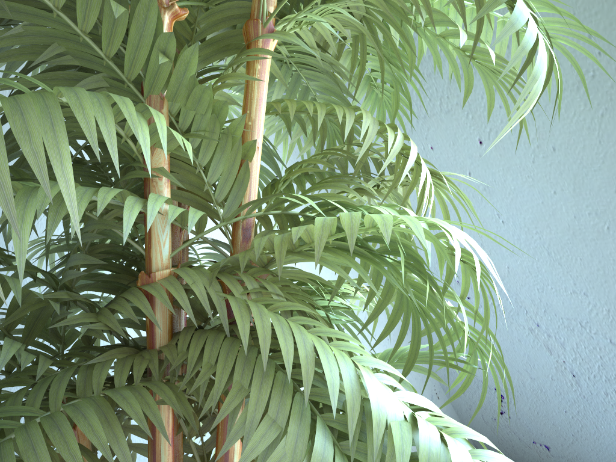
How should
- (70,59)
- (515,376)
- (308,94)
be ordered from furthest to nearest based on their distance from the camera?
(515,376), (308,94), (70,59)

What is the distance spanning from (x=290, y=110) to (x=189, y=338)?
278 mm

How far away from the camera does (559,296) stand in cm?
153

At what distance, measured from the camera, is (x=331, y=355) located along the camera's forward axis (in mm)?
406

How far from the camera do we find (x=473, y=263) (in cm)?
55

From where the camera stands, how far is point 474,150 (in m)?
1.43

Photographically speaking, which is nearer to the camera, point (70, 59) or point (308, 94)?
point (70, 59)

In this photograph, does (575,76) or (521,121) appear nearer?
(521,121)

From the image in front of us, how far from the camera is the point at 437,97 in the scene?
4.61 feet

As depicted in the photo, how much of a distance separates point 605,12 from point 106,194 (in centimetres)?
102

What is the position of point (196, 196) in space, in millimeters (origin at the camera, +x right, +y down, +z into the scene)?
(-115, -36, 549)

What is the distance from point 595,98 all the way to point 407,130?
53 cm

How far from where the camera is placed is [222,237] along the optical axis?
1750 millimetres

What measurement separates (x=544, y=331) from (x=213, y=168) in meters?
1.46

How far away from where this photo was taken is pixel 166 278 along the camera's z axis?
49cm

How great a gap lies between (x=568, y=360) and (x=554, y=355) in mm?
41

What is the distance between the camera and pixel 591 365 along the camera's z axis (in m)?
1.62

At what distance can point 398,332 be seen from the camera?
220cm

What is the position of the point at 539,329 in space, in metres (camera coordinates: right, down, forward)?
(0.73, 0.31, 1.68)

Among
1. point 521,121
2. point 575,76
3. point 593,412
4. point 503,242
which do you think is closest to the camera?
point 521,121

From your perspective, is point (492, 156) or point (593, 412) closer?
point (492, 156)

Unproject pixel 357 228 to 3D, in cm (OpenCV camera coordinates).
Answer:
(4, 0, 38)

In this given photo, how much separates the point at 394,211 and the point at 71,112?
31cm
